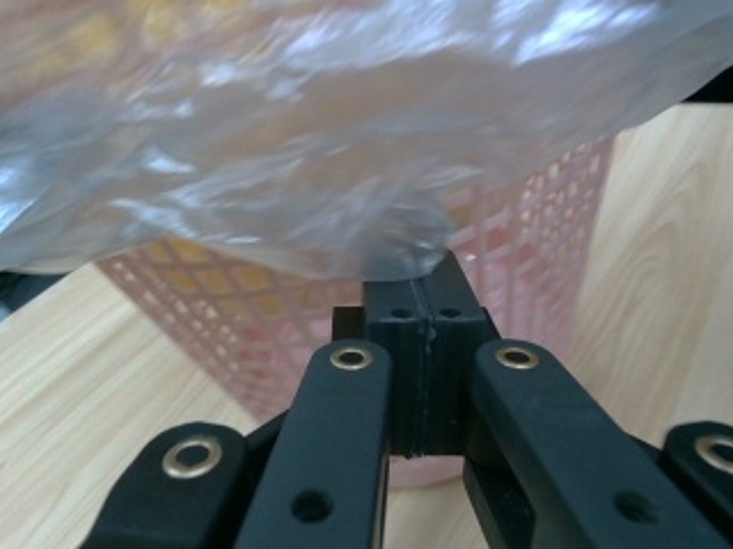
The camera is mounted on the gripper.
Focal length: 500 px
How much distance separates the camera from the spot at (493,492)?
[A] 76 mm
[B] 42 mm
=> A
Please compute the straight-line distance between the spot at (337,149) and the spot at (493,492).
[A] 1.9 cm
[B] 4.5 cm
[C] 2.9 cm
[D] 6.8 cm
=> D
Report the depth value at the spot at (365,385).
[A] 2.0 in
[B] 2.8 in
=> B
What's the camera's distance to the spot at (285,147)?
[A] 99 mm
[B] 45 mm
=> A
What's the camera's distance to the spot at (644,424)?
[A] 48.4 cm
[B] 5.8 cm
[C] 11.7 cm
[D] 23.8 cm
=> D
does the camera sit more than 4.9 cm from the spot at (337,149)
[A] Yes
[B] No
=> A
